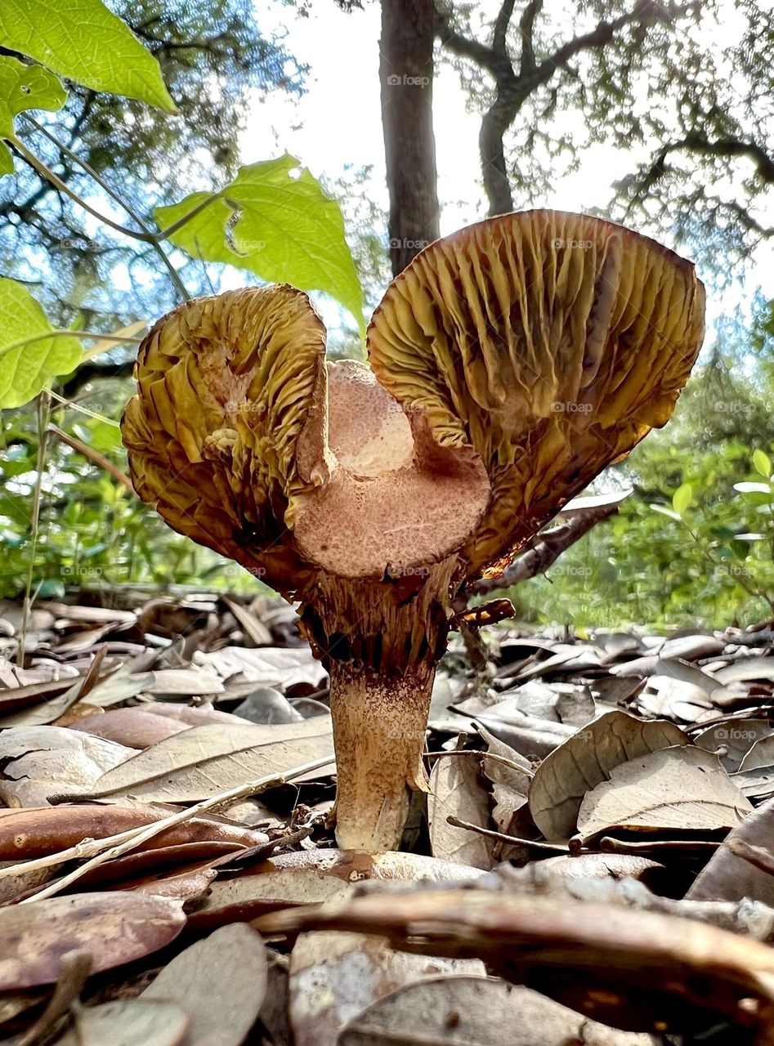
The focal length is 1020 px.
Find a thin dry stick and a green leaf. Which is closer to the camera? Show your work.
Thin dry stick: pixel (507, 838), depth ≈ 16.5 cm
Green leaf: pixel (273, 230), depth ≈ 25.8 cm
Depths: 16.5 < 25.8
Closer to the camera: thin dry stick
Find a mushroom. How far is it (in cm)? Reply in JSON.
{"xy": [410, 451], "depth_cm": 20.8}
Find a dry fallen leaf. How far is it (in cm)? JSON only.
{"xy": [314, 881], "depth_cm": 15.1}
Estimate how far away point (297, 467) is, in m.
0.19
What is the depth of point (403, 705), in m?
0.20
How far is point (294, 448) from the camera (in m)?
0.18
